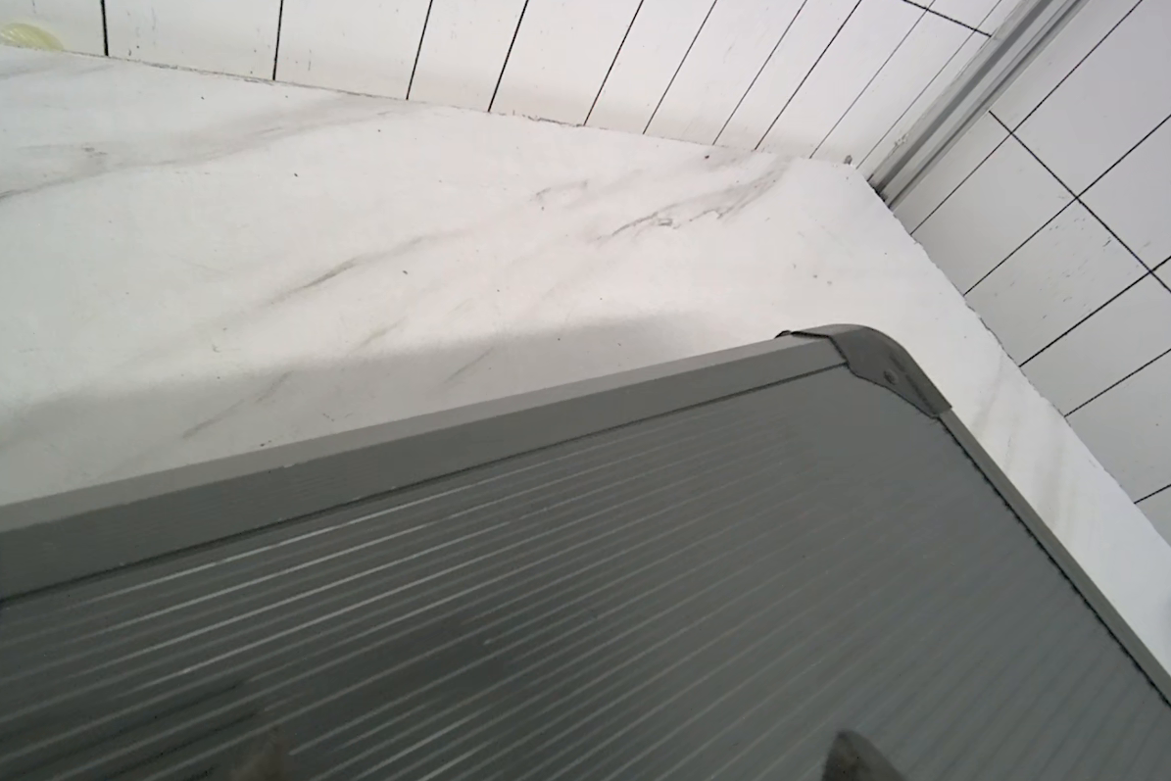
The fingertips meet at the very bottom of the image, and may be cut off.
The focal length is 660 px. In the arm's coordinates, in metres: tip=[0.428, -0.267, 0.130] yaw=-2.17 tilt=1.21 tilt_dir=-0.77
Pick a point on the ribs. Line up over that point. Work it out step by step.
Ribs: at (555, 751)
Spot straight below the gripper: (497, 777)
Gap right in the image ≈ 0.010 m
Gap up in the image ≈ 0.005 m
Image right, in the arm's axes = (cos(yaw), sin(yaw)) = (cos(-2.17), sin(-2.17)) = (-0.564, -0.826)
Image up, in the arm's axes = (-sin(yaw), cos(yaw)) = (0.826, -0.564)
Move = gap right × image right + gap up × image up = 0.010 × (-0.564, -0.826) + 0.005 × (0.826, -0.564) = (-0.002, -0.011) m
Target = tip + move = (0.428, -0.267) + (-0.002, -0.011) = (0.426, -0.278) m
Length of the move = √((-0.002)² + (-0.011)²) = 0.011 m
Lined up before moving (within 0.02 m)? 0.011 < 0.02, so yes
